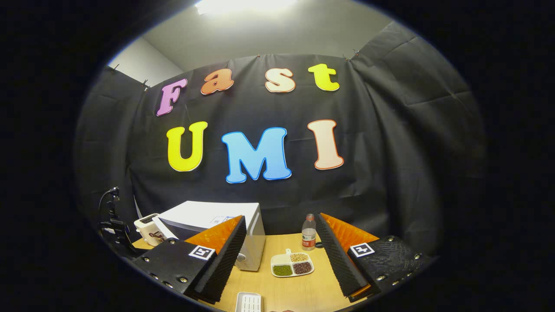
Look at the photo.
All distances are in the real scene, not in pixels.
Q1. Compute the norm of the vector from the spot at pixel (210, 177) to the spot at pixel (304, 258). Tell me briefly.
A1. Close to 62.3 cm.

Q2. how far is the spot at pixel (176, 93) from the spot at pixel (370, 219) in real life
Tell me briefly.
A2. Estimated: 154.4 cm.

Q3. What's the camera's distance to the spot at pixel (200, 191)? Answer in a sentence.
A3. I'd estimate 65.0 cm.

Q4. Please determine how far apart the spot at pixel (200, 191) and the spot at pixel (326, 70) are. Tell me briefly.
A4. Roughly 113.7 cm.

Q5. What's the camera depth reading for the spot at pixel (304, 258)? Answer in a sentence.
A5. Its depth is about 41.2 cm.

